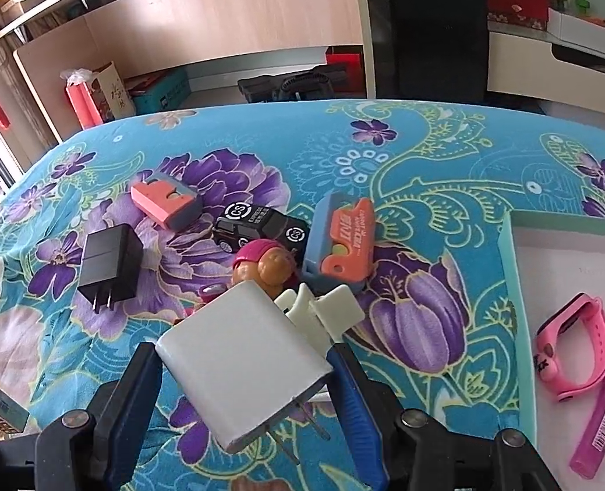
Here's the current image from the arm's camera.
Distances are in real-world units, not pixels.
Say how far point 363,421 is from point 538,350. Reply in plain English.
Around 14.4 centimeters.

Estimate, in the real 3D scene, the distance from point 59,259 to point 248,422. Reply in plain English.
That's roughly 25.9 centimeters.

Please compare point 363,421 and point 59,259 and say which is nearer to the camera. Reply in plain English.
Point 363,421.

